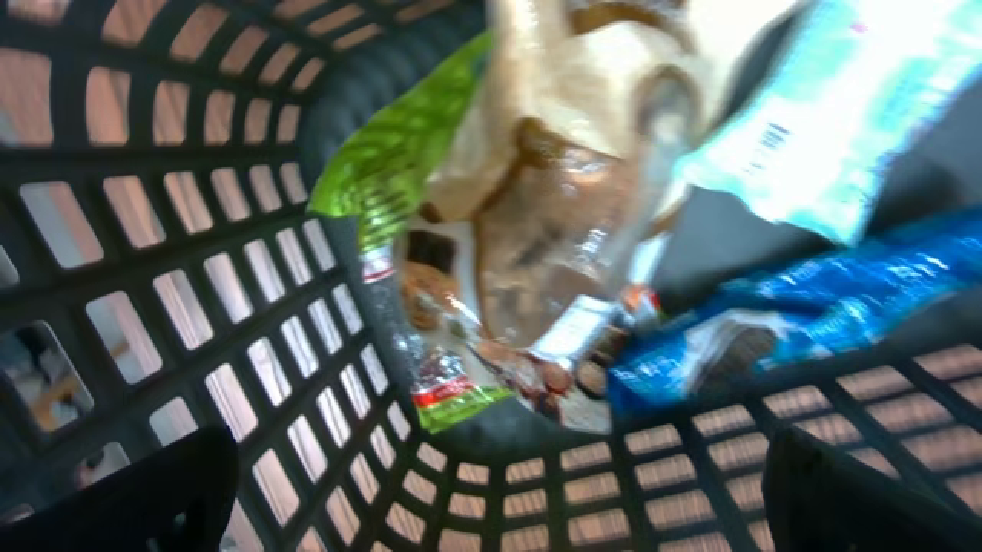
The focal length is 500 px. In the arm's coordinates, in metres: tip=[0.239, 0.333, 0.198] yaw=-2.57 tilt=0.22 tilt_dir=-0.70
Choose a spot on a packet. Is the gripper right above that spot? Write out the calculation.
Packet: pixel (881, 55)
Where the gripper would land: (508, 308)
Offset right in the image ≈ 0.146 m
Offset up in the image ≈ 0.096 m
Image right, in the arm's axes = (cos(yaw), sin(yaw)) = (cos(-2.57), sin(-2.57)) = (-0.841, -0.541)
Image up, in the arm's axes = (-sin(yaw), cos(yaw)) = (0.541, -0.841)
Move = offset right · image right + offset up · image up = 0.146 · (-0.841, -0.541) + 0.096 · (0.541, -0.841) = (-0.071, -0.160) m
Goal = tip + move = (0.239, 0.333) + (-0.071, -0.160) = (0.168, 0.173) m
Distance to move = √((-0.071)² + (-0.160)²) = 0.175 m
Lined up (within 0.02 m)? 0.175 ≥ 0.02, so no
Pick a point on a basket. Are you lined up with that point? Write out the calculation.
Basket: pixel (189, 316)
Where the gripper would land: (508, 308)
Offset right in the image ≈ -0.104 m
Offset up in the image ≈ 0.004 m
Image right, in the arm's axes = (cos(yaw), sin(yaw)) = (cos(-2.57), sin(-2.57)) = (-0.841, -0.541)
Image up, in the arm's axes = (-sin(yaw), cos(yaw)) = (0.541, -0.841)
Move = offset right · image right + offset up · image up = -0.104 · (-0.841, -0.541) + 0.004 · (0.541, -0.841) = (0.090, 0.053) m
Goal = tip + move = (0.239, 0.333) + (0.090, 0.053) = (0.329, 0.386) m
Distance to move = √(0.090² + 0.053²) = 0.104 m
Lined up (within 0.02 m)? 0.104 ≥ 0.02, so no
